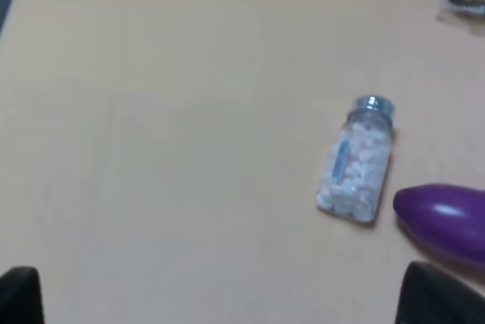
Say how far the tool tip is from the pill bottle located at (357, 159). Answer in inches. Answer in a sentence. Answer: From the fingertips, the distance to the pill bottle located at (357, 159) comes to 11.2 in.
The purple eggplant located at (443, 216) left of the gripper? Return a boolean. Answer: False
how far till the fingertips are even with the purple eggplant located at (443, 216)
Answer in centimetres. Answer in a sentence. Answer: The forward distance from the fingertips along the gripper's axis to the purple eggplant located at (443, 216) is 21.1 cm.
